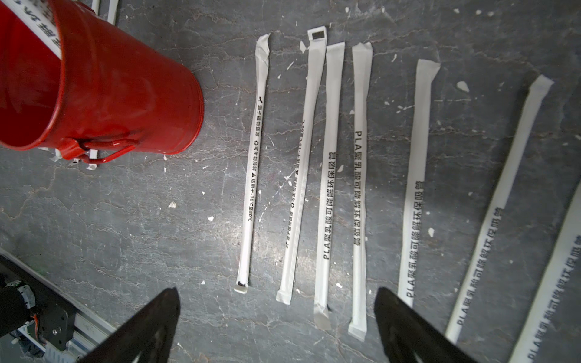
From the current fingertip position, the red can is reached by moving 10.8 cm to the left, 7.5 cm up and 7.7 cm forward.
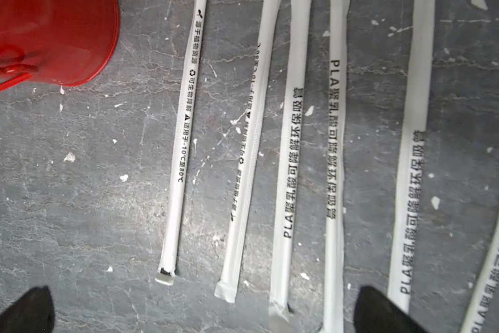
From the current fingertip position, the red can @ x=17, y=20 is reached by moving 9.7 cm to the left, 6.0 cm up and 9.9 cm forward.
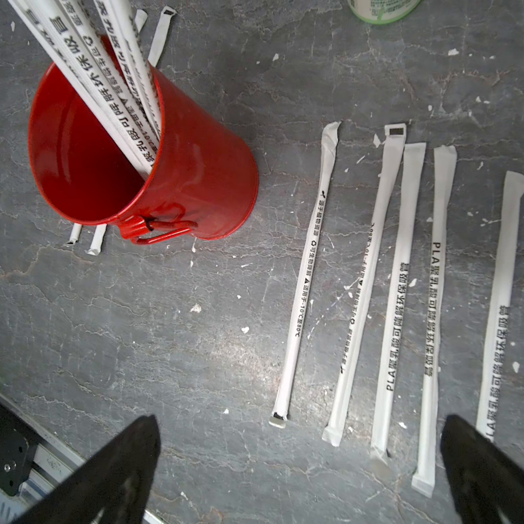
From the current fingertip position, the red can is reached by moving 6.6 cm to the left, 4.3 cm up and 11.6 cm forward.
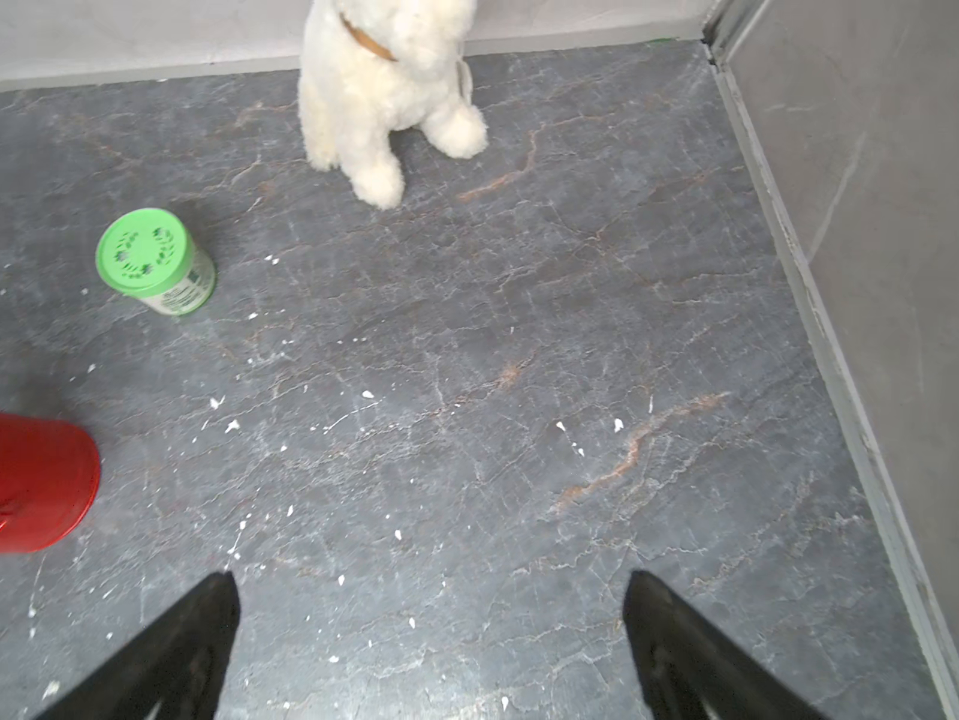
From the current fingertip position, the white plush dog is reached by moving 4.0 cm to the left, 12.7 cm up and 27.8 cm forward.
